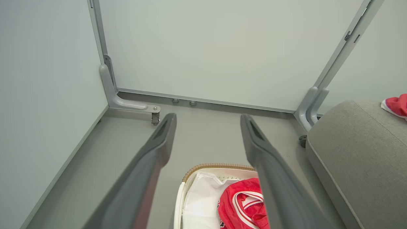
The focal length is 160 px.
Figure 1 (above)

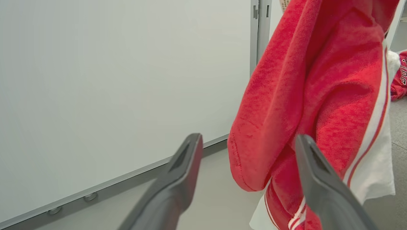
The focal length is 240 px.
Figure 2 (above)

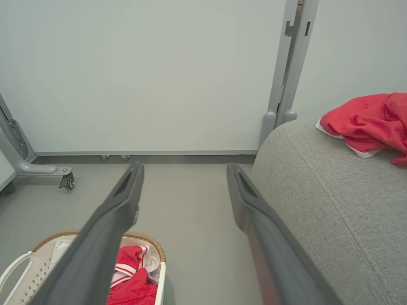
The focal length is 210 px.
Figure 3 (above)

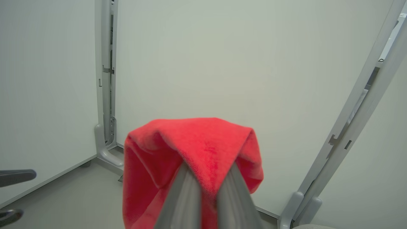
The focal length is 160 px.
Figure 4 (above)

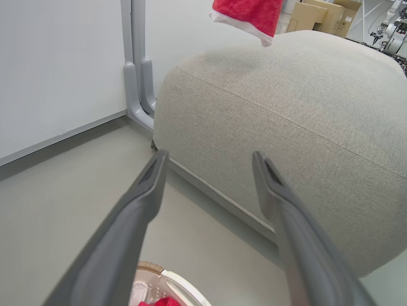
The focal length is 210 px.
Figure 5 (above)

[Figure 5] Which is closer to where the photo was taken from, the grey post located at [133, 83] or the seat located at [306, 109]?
The seat.
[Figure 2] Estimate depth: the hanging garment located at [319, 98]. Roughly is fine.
165 millimeters.
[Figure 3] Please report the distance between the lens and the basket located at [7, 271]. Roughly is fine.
334 millimeters.
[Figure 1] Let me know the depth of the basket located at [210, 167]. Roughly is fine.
442 millimeters.
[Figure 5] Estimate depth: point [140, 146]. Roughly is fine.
696 millimeters.
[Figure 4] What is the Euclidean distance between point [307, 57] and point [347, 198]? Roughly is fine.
540 millimeters.
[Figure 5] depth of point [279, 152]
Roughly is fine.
343 millimeters.
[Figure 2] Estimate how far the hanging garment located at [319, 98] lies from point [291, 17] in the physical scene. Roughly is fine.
61 millimeters.
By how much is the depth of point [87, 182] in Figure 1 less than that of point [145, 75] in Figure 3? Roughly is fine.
152 millimeters.
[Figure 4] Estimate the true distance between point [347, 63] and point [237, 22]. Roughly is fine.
371 millimeters.
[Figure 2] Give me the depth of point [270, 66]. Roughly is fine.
185 millimeters.
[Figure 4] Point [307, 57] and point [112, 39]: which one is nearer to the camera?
Point [307, 57].
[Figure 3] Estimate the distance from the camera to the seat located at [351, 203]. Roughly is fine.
278 millimeters.
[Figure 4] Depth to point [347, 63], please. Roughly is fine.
465 millimeters.
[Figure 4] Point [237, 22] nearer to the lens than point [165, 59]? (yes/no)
Yes.
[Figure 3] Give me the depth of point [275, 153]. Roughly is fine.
432 millimeters.
